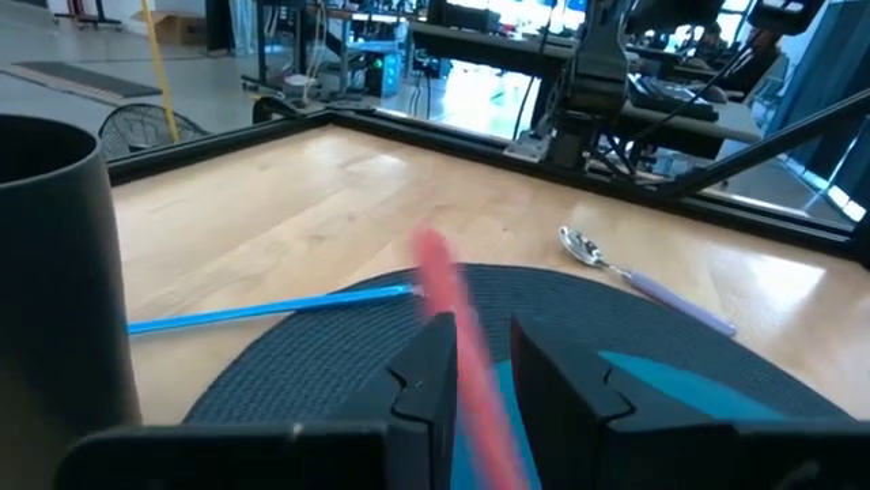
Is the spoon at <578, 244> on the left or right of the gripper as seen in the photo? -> right
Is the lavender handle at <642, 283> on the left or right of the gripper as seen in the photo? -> right
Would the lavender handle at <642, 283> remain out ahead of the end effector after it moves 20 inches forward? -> nope
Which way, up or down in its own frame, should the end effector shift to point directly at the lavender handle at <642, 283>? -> down
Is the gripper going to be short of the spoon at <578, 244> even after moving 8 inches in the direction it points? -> yep
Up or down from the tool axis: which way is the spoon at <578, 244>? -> down
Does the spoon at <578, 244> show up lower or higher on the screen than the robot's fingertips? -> higher
